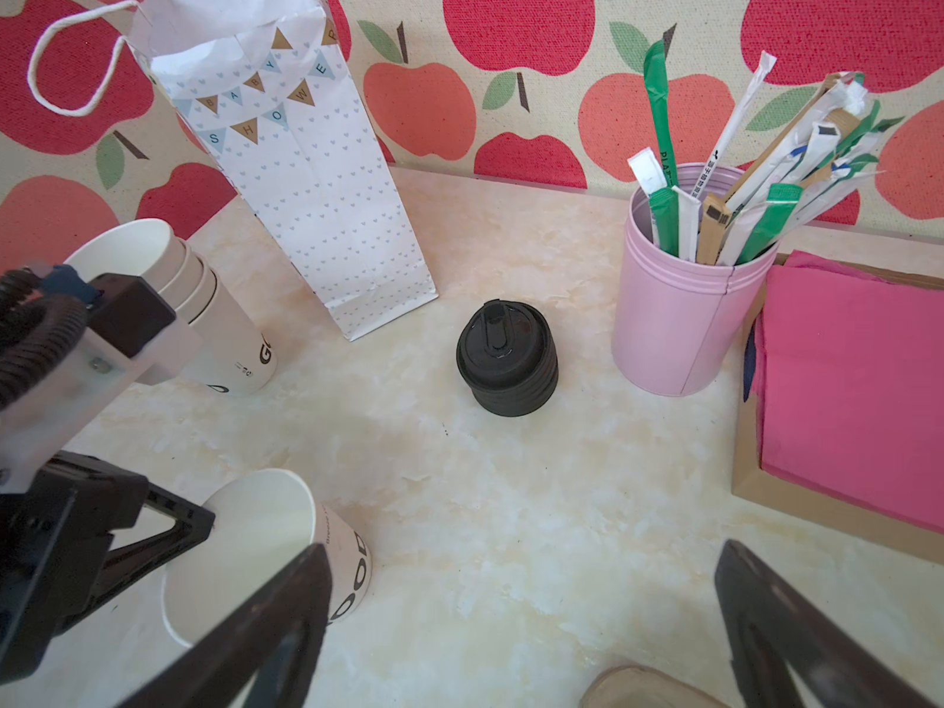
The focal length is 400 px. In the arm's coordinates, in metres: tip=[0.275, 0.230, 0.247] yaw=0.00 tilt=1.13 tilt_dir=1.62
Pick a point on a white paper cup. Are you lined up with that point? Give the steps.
White paper cup: pixel (140, 246)
Spot straight below the gripper: (557, 639)
Error right in the picture ≈ -0.331 m
Error up in the picture ≈ 0.242 m
Picture right, in the arm's axes = (cos(yaw), sin(yaw)) = (cos(0.00), sin(0.00)) = (1.000, 0.000)
Picture up, in the arm's axes = (-sin(yaw), cos(yaw)) = (0.000, 1.000)
Move = error right × picture right + error up × picture up = -0.331 × (1.000, 0.000) + 0.242 × (0.000, 1.000) = (-0.331, 0.242) m
Target = tip + move = (0.275, 0.230) + (-0.331, 0.242) = (-0.056, 0.472) m
Length of the move = √((-0.331)² + 0.242²) = 0.410 m
Lined up (within 0.02 m)? 0.410 ≥ 0.02, so no
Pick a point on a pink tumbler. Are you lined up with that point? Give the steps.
Pink tumbler: pixel (682, 303)
Spot straight below the gripper: (557, 639)
Error right in the picture ≈ 0.103 m
Error up in the picture ≈ 0.176 m
Picture right, in the arm's axes = (cos(yaw), sin(yaw)) = (cos(0.00), sin(0.00)) = (1.000, 0.000)
Picture up, in the arm's axes = (-sin(yaw), cos(yaw)) = (0.000, 1.000)
Move = error right × picture right + error up × picture up = 0.103 × (1.000, 0.000) + 0.176 × (0.000, 1.000) = (0.103, 0.176) m
Target = tip + move = (0.275, 0.230) + (0.103, 0.176) = (0.378, 0.406) m
Length of the move = √(0.103² + 0.176²) = 0.204 m
Lined up (within 0.02 m)? 0.204 ≥ 0.02, so no
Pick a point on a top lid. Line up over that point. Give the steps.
Top lid: pixel (501, 337)
Spot straight below the gripper: (557, 639)
Error right in the picture ≈ -0.036 m
Error up in the picture ≈ 0.202 m
Picture right, in the arm's axes = (cos(yaw), sin(yaw)) = (cos(0.00), sin(0.00)) = (1.000, 0.000)
Picture up, in the arm's axes = (-sin(yaw), cos(yaw)) = (0.000, 1.000)
Move = error right × picture right + error up × picture up = -0.036 × (1.000, 0.000) + 0.202 × (0.000, 1.000) = (-0.036, 0.202) m
Target = tip + move = (0.275, 0.230) + (-0.036, 0.202) = (0.239, 0.432) m
Length of the move = √((-0.036)² + 0.202²) = 0.205 m
Lined up before moving (within 0.02 m)? 0.205 ≥ 0.02, so no
